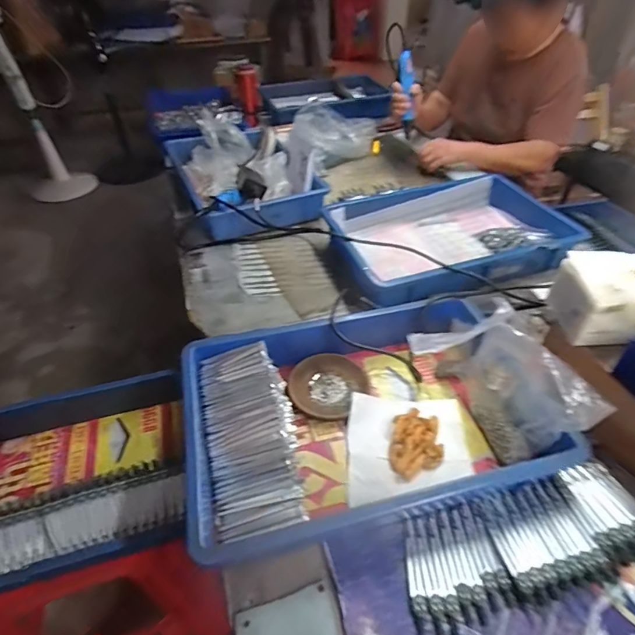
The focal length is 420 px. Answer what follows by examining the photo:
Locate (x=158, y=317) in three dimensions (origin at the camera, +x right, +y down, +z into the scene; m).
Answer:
(-0.593, -0.001, 1.571)

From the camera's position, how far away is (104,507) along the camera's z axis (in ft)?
2.007

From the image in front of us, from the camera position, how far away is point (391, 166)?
47.07 inches

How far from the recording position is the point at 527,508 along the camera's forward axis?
47.9cm

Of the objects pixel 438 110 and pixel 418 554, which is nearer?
pixel 418 554

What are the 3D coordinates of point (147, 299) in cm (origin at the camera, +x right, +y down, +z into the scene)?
(-64.4, -6.7, 159.5)

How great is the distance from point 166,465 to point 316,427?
274 mm

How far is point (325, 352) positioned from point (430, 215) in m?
0.470

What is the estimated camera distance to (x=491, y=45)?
1.032 metres

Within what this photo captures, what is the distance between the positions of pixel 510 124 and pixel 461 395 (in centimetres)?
85.5

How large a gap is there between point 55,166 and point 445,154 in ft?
6.868

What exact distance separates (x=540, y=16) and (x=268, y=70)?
1895 millimetres

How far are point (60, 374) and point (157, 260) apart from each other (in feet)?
1.850

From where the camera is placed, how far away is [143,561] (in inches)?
25.48

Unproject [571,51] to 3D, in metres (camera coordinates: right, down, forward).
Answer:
(0.605, -0.634, 1.004)

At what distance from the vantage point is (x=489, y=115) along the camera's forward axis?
3.642 feet

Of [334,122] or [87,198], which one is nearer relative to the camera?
[334,122]

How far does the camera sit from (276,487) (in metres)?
0.475

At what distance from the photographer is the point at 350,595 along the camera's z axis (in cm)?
42.3

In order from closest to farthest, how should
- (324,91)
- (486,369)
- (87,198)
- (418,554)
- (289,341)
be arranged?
(418,554) → (486,369) → (289,341) → (324,91) → (87,198)

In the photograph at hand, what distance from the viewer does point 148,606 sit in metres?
0.847

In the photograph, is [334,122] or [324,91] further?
[324,91]

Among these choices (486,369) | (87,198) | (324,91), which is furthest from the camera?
(87,198)
